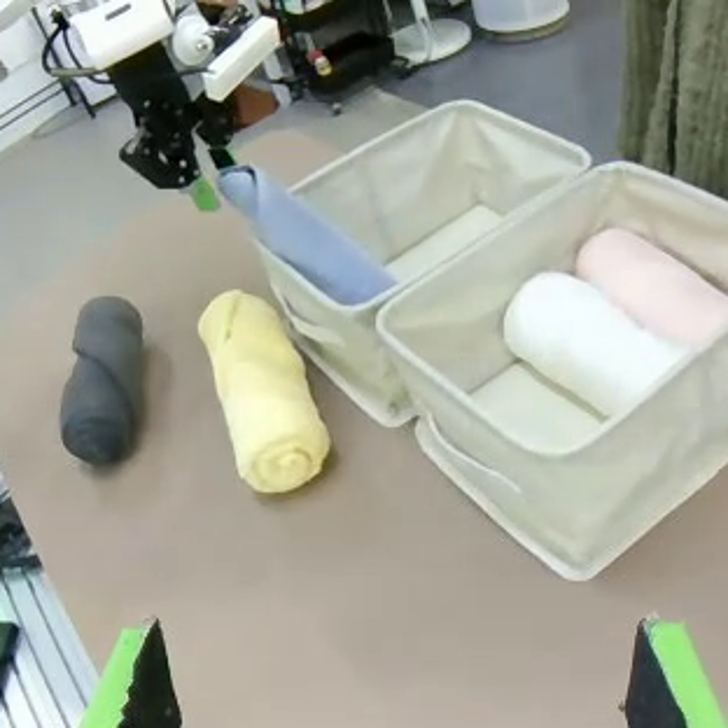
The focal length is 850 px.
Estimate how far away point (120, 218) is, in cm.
307.7
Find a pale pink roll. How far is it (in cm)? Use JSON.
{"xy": [633, 271], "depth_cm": 69.9}
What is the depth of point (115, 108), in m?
3.934
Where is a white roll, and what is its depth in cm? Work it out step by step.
Pixel: (565, 330)
Edge pixels: (559, 383), (613, 305)
Span in the image = √((613 - 559)² + (383 - 305)²) = 95 px
Physical span ≈ 8.0 cm
Distance from the camera = focal length · physical span / span in the image = 850 · 8.0 / 95 = 71.6 cm
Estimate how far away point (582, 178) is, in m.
0.701
